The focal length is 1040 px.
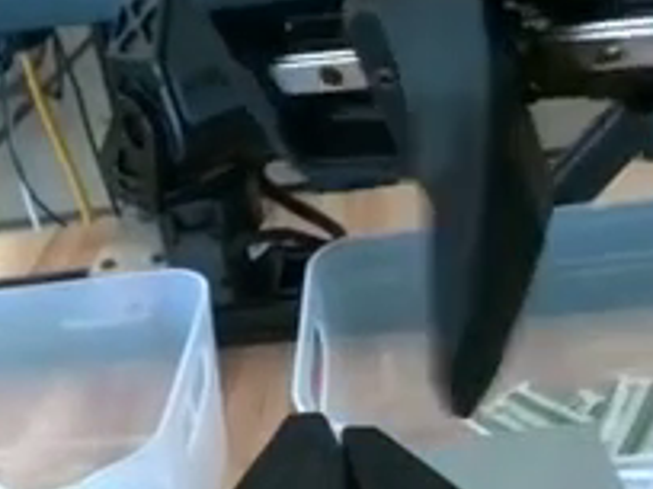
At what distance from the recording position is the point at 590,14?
0.657 feet

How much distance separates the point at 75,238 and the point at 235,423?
27.4 centimetres

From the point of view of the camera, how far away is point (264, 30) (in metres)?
0.226

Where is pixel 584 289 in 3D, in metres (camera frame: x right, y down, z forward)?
(0.118, 0.021, 0.488)

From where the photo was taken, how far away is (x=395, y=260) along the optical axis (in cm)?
48.6

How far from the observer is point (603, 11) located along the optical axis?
199 millimetres

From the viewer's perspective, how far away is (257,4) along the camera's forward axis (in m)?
0.215

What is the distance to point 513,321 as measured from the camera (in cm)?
18.0

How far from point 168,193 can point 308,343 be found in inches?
5.85

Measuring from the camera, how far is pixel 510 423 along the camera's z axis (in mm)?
431

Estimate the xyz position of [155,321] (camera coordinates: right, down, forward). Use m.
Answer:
(-0.077, 0.034, 0.456)

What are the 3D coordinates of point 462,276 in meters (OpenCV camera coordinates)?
(0.021, 0.005, 0.167)

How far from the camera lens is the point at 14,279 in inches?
25.35

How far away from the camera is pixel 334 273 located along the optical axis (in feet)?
1.520
